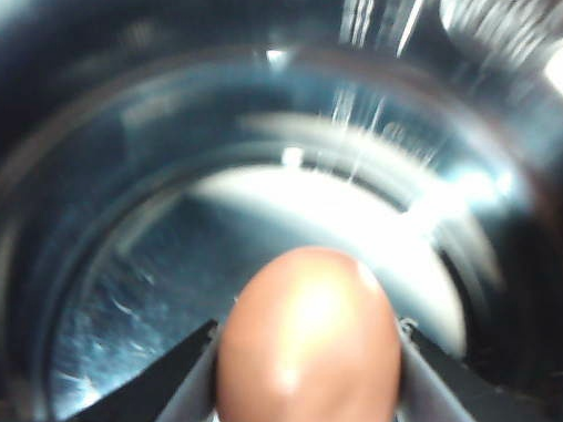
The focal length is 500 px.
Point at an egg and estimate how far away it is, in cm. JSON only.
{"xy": [308, 363], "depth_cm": 9.8}
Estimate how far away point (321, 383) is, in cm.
9.7
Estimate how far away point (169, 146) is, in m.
0.163
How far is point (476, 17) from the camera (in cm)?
13.2
